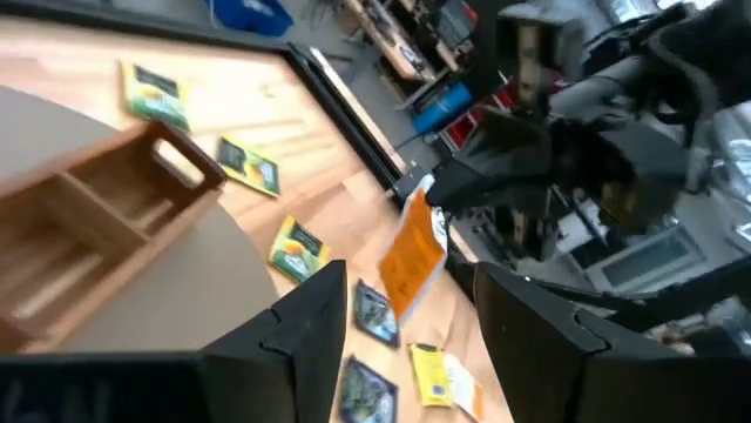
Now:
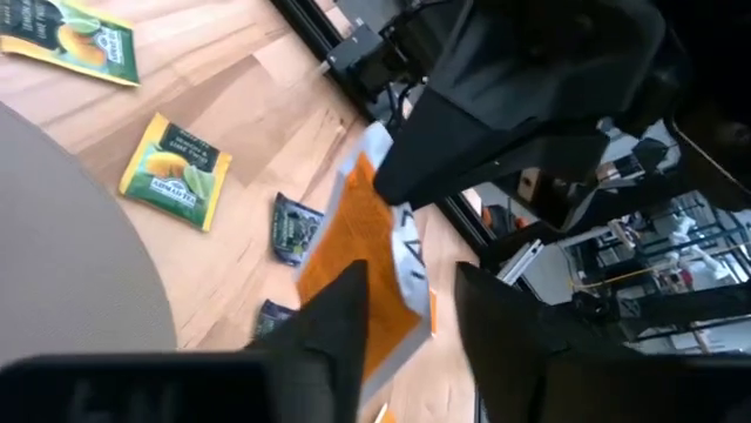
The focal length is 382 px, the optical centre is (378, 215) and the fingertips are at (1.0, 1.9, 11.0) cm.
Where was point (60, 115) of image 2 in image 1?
[241, 211]
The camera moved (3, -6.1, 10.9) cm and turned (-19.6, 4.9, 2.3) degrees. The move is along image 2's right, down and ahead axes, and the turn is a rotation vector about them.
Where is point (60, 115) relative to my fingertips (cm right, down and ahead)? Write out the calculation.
Match in image 1: (241, 211)
Lens distortion: small
With the camera's turn undone = (241, 211) rotated by (19.6, -4.9, -2.3) degrees = (189, 79)
Disparity in x = 189 − 60 = 129 px
Pixels from centre = 189 − 378 = -189 px
Depth = (focal length × move right − pixels from centre × move ahead) / disparity = (382 × 3 − (-189) × 10.9) / 129 = (1146 − (-2060.1)) / 129 = 3206.1 / 129 = 24.9 cm
Right of the camera ≈ -21.1 cm
Down from the camera ≈ -6.6 cm
Offset = (right, down, depth) − fingertips = (-21.1, -6.6, 24.9) − (1.0, 1.9, 11.0) = (-22.1, -8.5, 13.9) cm
Is that point where the fingertips would close? no
